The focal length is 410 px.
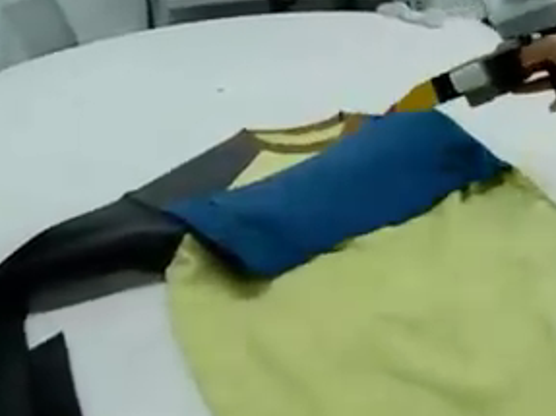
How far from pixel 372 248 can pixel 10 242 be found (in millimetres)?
306

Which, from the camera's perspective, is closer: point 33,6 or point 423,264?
point 423,264

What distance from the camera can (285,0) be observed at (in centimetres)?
203.6

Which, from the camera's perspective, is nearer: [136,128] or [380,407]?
[380,407]

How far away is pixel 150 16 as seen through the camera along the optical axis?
2.37 m

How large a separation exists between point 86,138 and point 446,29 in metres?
1.06

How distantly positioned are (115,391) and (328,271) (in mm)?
155

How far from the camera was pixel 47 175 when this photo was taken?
39.4cm

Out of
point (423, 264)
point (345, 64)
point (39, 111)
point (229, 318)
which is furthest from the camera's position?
point (345, 64)

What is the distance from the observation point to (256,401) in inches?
7.71

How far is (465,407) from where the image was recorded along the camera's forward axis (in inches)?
7.22

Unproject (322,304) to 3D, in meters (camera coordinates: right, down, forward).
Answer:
(0.027, 0.059, 0.246)

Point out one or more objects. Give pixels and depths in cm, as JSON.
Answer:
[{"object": "garment", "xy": [436, 368], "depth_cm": 20.5}, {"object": "blue sleeve", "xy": [339, 190], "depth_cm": 31.2}, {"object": "tabletop", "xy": [107, 117], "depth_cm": 50.5}]

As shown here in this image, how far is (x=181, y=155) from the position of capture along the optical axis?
409 millimetres

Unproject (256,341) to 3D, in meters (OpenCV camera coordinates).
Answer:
(-0.013, 0.075, 0.226)

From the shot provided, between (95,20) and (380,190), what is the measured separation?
2.56 meters

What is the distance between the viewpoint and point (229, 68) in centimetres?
64.6

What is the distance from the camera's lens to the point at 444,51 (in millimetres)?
827
